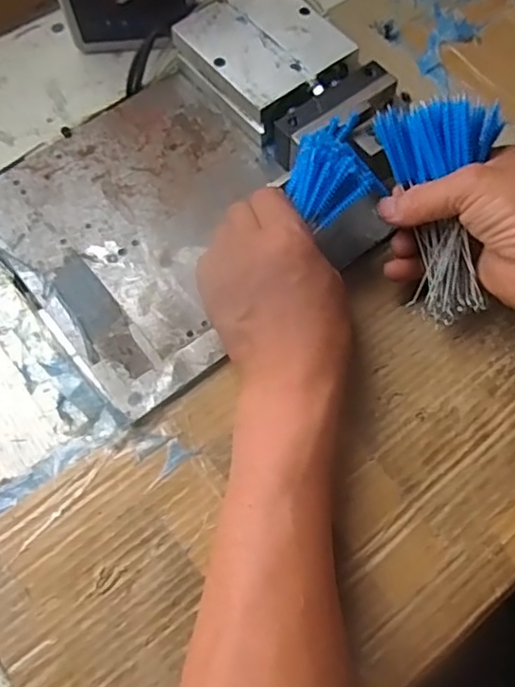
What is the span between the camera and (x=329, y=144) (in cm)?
39.2

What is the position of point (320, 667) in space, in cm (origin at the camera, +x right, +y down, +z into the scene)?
(3.0, 15.2, 29.7)

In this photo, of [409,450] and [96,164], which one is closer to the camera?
[409,450]

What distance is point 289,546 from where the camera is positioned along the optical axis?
317mm

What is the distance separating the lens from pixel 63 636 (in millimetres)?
351

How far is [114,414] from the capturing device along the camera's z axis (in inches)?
15.93

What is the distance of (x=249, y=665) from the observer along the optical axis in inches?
11.24

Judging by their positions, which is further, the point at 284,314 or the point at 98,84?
the point at 98,84

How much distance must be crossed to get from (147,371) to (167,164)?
0.169 metres

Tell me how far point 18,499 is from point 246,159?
28.9 cm

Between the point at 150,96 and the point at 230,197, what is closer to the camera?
the point at 230,197

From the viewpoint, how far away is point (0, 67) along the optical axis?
54.5cm

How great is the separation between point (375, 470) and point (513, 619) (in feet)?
0.616

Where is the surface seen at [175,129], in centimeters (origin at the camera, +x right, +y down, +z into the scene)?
(-6.4, -16.7, 49.5)

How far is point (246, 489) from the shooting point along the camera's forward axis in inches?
13.32

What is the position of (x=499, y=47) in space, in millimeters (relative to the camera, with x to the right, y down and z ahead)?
(206, -252, 534)

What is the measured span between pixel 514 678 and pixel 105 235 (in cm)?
43.1

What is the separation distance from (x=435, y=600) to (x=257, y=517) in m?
0.118

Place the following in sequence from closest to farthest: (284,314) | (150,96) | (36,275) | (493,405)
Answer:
1. (284,314)
2. (493,405)
3. (36,275)
4. (150,96)

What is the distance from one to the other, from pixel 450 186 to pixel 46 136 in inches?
12.87

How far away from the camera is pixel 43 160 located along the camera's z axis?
48.7cm

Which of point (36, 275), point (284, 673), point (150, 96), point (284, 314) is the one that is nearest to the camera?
point (284, 673)

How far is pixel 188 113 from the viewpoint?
1.648 ft
